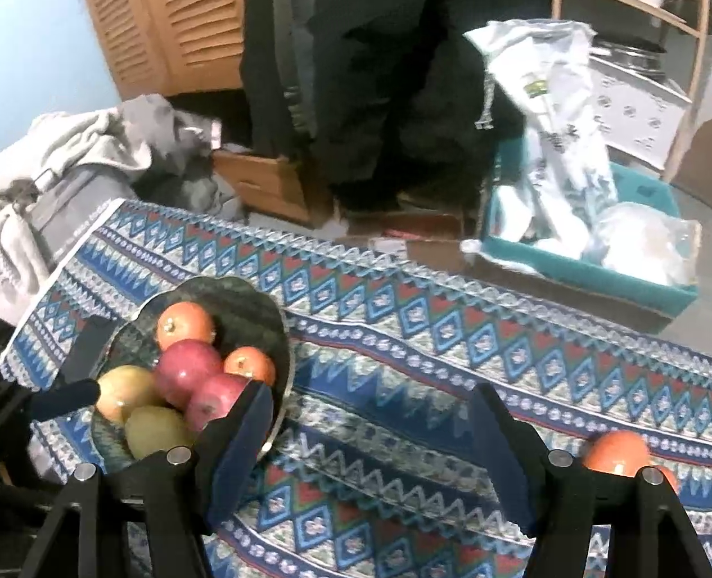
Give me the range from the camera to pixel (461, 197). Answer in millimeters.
That's 743mm.

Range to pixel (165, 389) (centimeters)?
25.8cm from the camera.

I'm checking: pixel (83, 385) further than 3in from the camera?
Yep

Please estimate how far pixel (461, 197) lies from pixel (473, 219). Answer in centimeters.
That's roughly 7.6cm.

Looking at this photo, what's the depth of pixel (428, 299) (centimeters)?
It's 32.7cm away.

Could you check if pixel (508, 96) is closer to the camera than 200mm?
Nope

